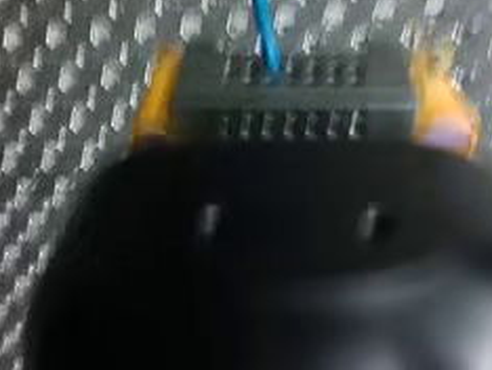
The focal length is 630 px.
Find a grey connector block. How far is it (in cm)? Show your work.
Position in the image: (339, 97)
Edge pixels: (175, 92), (413, 92)
Span in the image = 413 - 175 = 238 px
Physical span ≈ 4.6 cm
Distance from the camera = focal length * physical span / span in the image = 630 * 4.6 / 238 = 12.2 cm
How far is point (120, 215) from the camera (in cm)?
8.2
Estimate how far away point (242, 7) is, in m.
0.26
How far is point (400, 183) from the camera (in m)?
0.08
